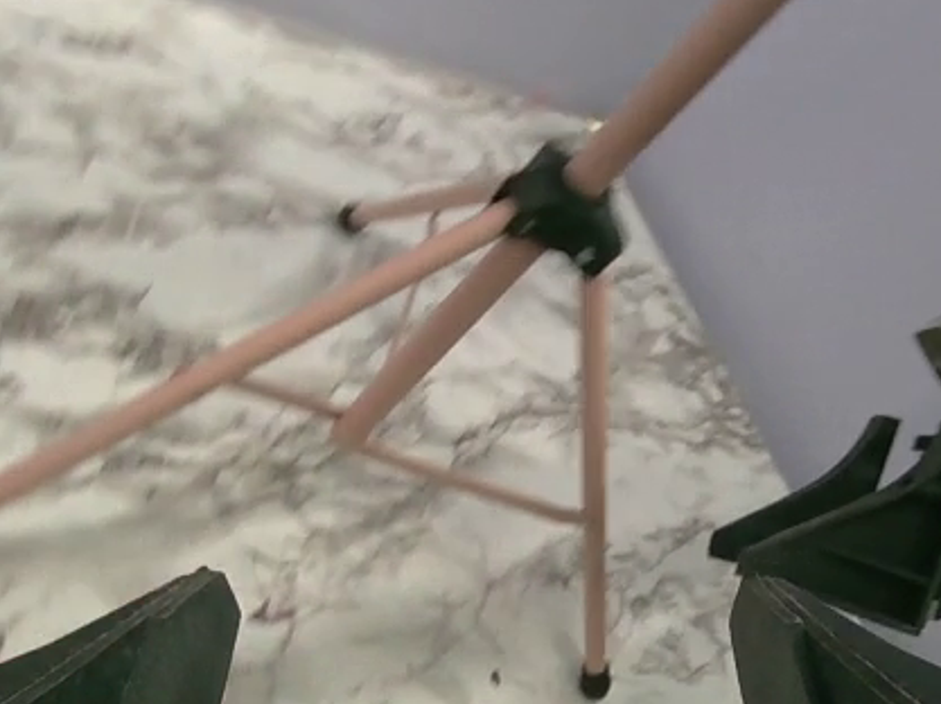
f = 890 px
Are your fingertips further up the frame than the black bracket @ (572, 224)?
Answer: no
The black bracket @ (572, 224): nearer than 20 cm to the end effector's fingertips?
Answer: no
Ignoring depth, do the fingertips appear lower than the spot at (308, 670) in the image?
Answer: no
